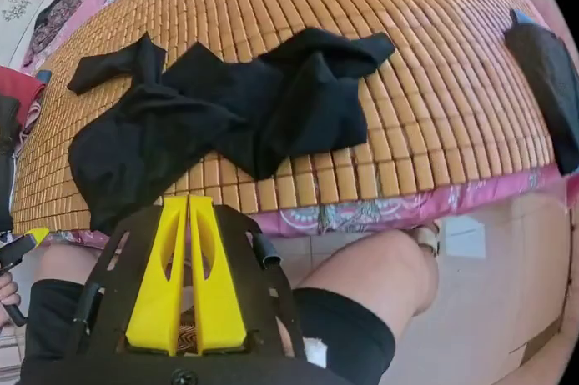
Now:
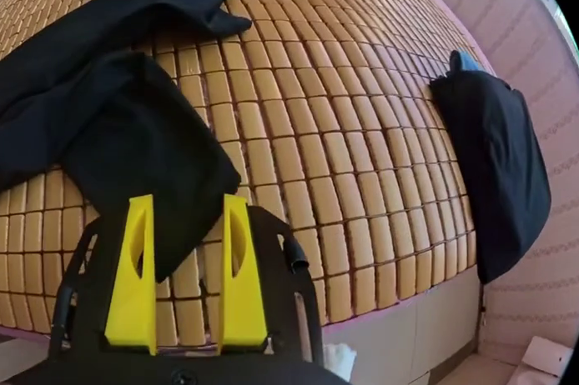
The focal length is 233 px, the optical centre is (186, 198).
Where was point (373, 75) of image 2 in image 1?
[467, 28]
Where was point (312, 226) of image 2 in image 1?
[457, 116]
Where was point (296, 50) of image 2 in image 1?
[419, 13]
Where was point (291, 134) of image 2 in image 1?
[433, 64]
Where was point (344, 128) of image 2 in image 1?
[460, 61]
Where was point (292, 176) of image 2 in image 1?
[440, 87]
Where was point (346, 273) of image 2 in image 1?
[482, 146]
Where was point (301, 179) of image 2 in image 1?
[445, 89]
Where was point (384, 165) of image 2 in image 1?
[486, 83]
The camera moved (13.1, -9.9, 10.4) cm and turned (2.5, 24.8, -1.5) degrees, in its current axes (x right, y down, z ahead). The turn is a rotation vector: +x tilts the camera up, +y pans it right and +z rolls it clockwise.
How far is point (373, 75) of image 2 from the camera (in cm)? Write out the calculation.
Same point in image 1: (467, 28)
Lens distortion: too large to triangulate
Estimated depth: about 18.0 cm
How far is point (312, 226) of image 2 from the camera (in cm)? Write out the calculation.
Same point in image 1: (457, 116)
Lens distortion: too large to triangulate
Estimated depth: about 16.0 cm
